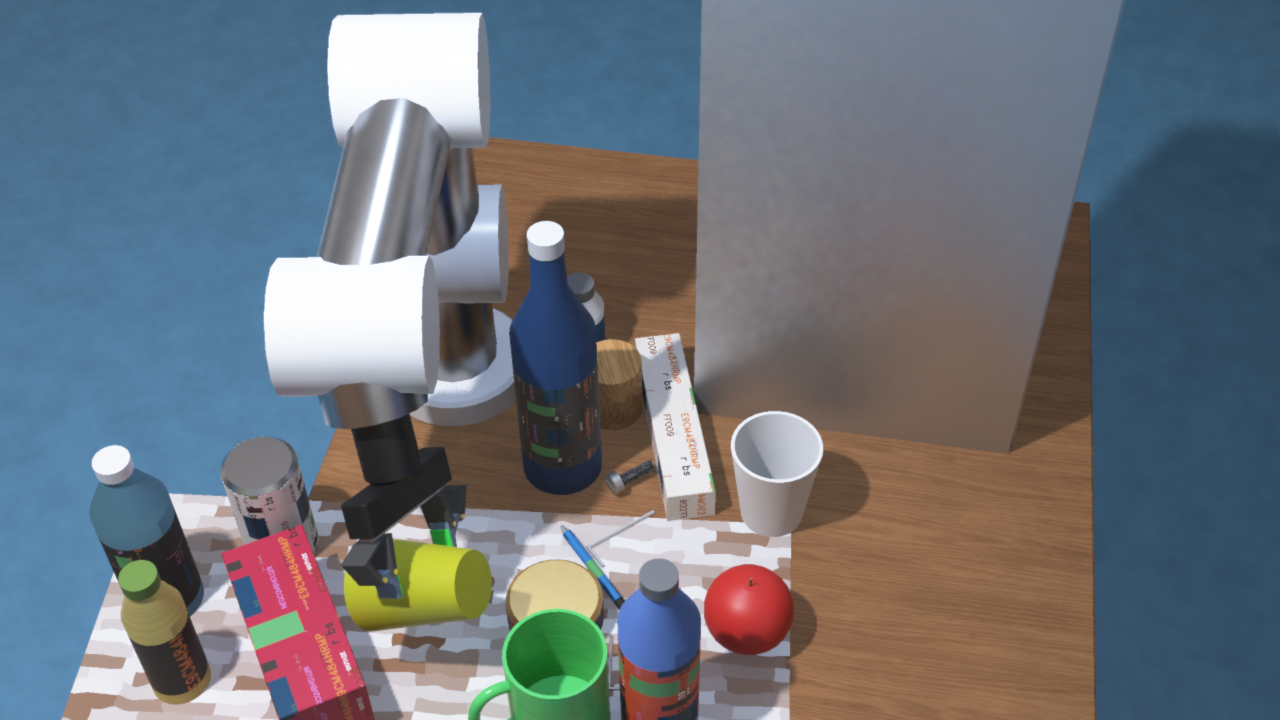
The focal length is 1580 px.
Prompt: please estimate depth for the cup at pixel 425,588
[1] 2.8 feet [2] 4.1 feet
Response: [2] 4.1 feet

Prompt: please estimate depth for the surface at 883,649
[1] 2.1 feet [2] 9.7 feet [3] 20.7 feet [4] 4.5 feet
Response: [4] 4.5 feet

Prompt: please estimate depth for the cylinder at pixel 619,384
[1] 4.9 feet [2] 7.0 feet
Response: [1] 4.9 feet

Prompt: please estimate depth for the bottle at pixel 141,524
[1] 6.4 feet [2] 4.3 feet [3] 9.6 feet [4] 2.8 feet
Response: [2] 4.3 feet

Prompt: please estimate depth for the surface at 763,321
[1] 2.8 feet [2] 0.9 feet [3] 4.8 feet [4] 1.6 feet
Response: [3] 4.8 feet

